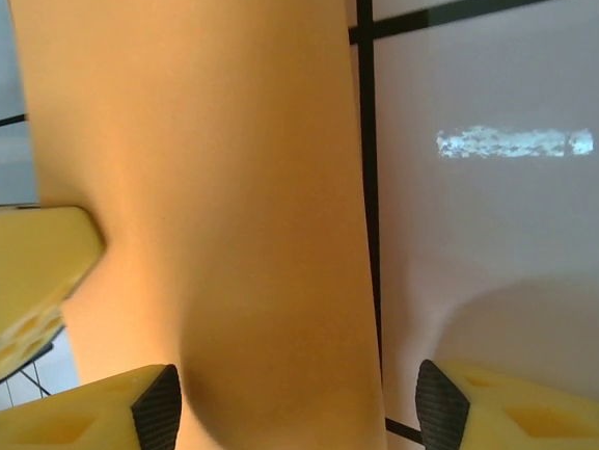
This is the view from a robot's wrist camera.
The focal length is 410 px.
Kindly provide the distance between the spot at (397, 105) and the spot at (222, 203). Use cm.
About 4.5 centimeters apart.
Estimate the real-world distance between the spot at (468, 53) and the spot at (87, 405). Use cm.
Roughly 9.7 centimeters in a straight line.
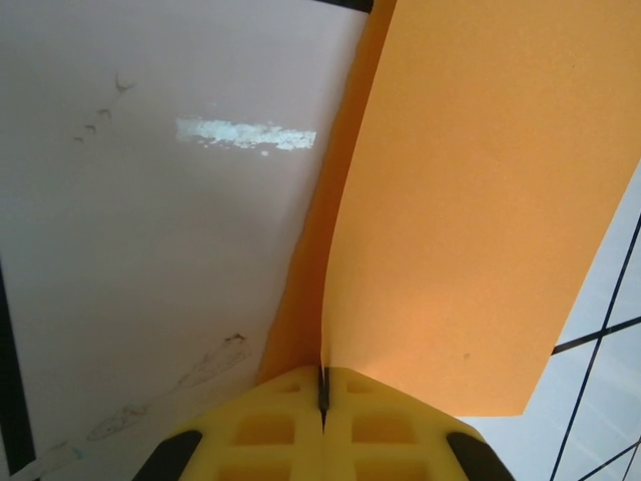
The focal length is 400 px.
Kindly provide the distance between the spot at (213, 414) and the spot at (324, 239). Use cm.
About 3.9 centimeters apart.
Estimate the real-world distance between the spot at (339, 310) and the spot at (570, 183). Use cm.
Roughly 8.2 centimeters in a straight line.
